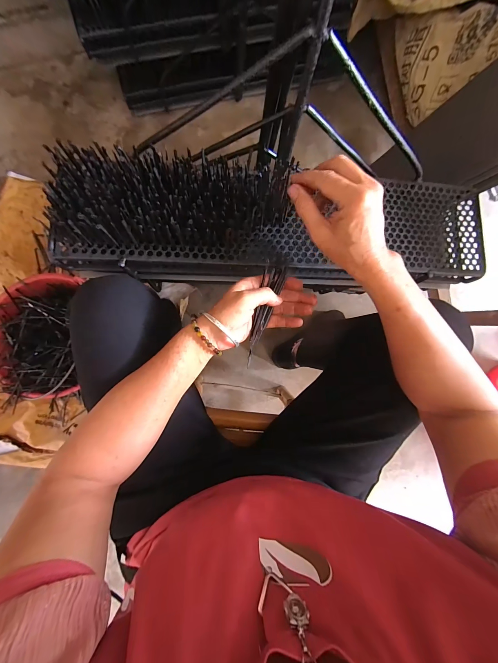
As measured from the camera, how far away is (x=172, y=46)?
55.8cm

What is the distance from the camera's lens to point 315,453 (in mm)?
417

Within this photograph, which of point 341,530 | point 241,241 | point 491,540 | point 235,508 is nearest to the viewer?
point 491,540

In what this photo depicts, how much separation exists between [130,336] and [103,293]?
0.217 ft

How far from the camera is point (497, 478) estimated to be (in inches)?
8.77

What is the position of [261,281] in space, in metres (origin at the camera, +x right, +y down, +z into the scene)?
(0.016, -0.064, 0.320)

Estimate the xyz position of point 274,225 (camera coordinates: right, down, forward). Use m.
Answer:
(0.036, -0.151, 0.359)

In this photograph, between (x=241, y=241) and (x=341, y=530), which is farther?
(x=241, y=241)

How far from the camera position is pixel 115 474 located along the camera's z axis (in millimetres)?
271

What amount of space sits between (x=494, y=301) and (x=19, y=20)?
63.00 inches

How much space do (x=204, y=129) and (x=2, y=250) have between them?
2.171 feet

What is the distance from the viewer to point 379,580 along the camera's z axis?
190 mm

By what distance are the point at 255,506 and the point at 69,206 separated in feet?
1.290

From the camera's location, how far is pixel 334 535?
22.7 cm

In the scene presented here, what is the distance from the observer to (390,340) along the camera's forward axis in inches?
12.20

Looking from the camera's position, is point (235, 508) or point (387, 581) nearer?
point (387, 581)

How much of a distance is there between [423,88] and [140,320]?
0.848 m

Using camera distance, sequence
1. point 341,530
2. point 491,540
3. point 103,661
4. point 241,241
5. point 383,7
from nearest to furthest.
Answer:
point 103,661 < point 491,540 < point 341,530 < point 241,241 < point 383,7

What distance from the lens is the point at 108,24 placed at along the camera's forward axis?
1.688 ft

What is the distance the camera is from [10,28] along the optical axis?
0.613 metres

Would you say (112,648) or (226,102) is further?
(226,102)

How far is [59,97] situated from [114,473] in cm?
100.5

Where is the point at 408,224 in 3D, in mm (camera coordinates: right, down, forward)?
(238, -160, 376)
